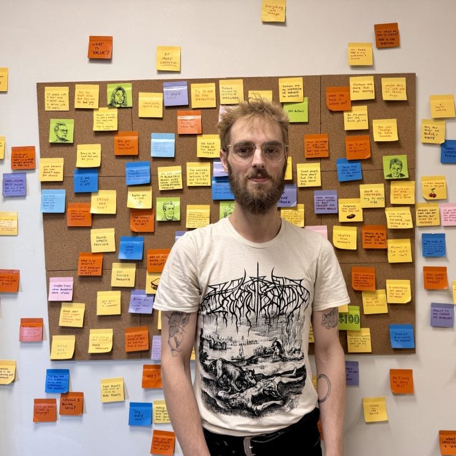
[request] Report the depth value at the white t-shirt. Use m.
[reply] 1.15 meters
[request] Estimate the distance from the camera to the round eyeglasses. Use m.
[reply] 1.15 meters
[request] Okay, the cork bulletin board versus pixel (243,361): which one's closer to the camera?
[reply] pixel (243,361)
